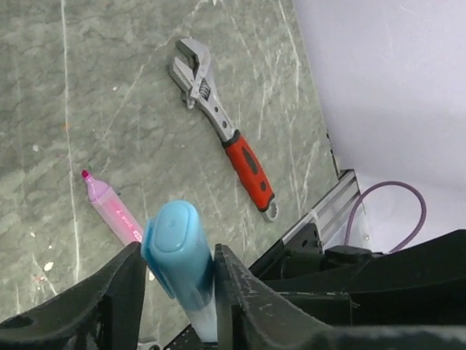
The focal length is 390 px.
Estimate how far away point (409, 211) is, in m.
0.69
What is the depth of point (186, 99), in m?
0.42
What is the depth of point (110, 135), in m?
0.36
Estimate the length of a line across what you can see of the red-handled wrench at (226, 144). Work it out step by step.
Physical span ≈ 21.9 cm
Edges: (179, 40), (255, 205)
Apparent span = sqrt((255 - 179)^2 + (205 - 40)^2) = 182 px
